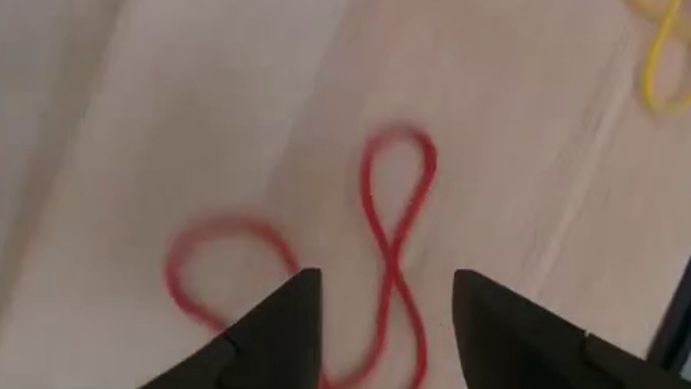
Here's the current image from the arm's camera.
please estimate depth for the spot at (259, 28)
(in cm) approximately 11.9cm
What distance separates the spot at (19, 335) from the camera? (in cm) approximately 11.5cm
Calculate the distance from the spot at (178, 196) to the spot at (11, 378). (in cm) approximately 5.6cm
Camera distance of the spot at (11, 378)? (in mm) approximately 116mm
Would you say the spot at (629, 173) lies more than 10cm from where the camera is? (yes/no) yes
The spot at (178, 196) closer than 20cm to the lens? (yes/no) yes
